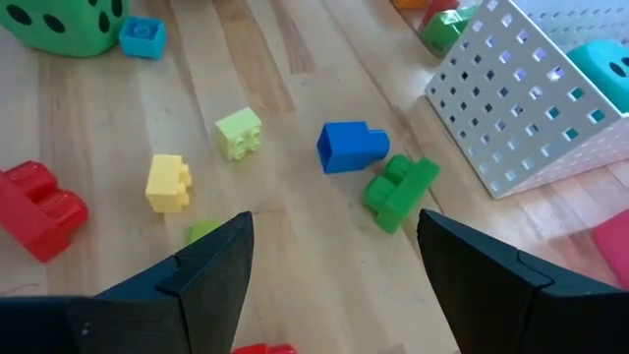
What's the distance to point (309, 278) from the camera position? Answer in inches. I'd estimate 9.2 inches.
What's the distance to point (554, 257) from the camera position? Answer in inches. I'd estimate 11.2 inches.
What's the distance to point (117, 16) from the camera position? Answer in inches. I'd estimate 11.7 inches.
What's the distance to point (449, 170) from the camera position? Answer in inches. I'd estimate 12.2 inches.
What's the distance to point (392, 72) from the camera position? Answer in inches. I'd estimate 14.6 inches.
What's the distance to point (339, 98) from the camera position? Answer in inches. I'd estimate 13.1 inches.
